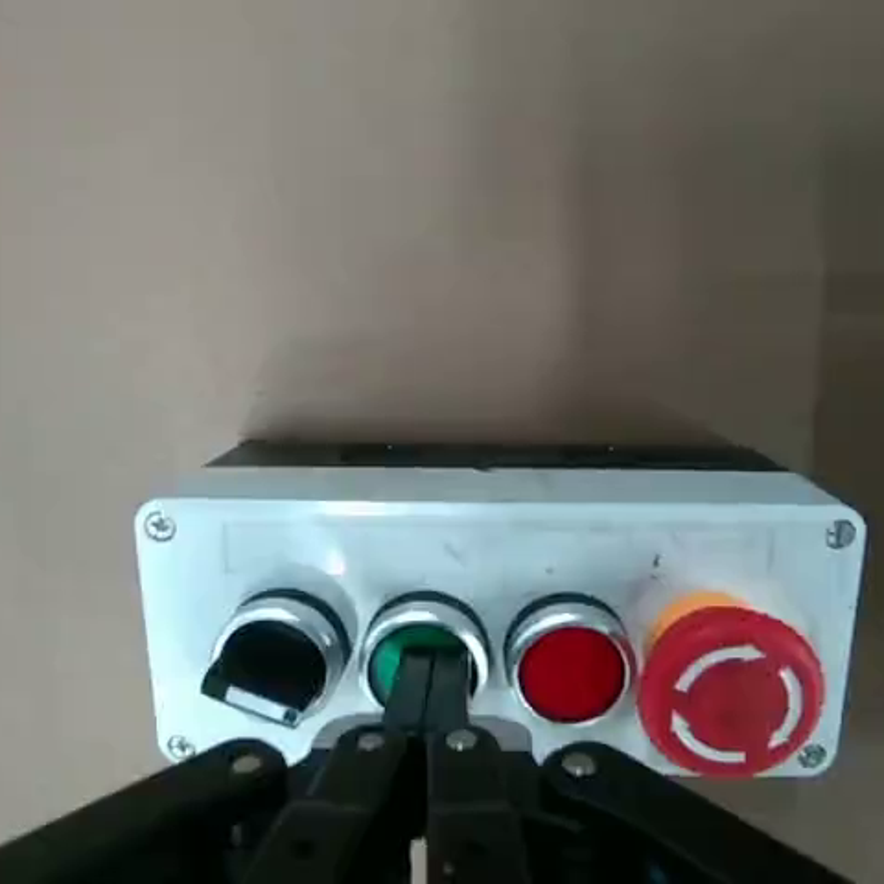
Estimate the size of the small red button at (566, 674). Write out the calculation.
Real size ≈ 2.4 cm
Edge pixels: (518, 674), (625, 674)
Size in the image = 625 - 518 = 107 px
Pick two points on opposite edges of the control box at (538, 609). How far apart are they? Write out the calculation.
Real size ≈ 16.7 cm
Edge pixels: (143, 606), (852, 612)
Size in the image = √((852 - 143)² + (612 - 606)²) = 709 px
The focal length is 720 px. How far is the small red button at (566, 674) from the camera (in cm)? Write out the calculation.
Distance from the camera = focal length · real size / size in the image = 720 · 2.4 / 107 = 16.1 cm
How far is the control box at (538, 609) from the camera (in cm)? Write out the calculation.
Distance from the camera = focal length · real size / size in the image = 720 · 16.7 / 709 = 17.0 cm
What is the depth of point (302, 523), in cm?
16.4
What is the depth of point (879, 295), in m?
0.213
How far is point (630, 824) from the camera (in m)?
0.090
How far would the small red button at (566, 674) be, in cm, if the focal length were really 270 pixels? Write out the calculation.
Distance from the camera = focal length · real size / size in the image = 270 · 2.4 / 107 = 6.1 cm
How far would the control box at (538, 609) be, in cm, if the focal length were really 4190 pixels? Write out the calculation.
Distance from the camera = focal length · real size / size in the image = 4190 · 16.7 / 709 = 98.7 cm
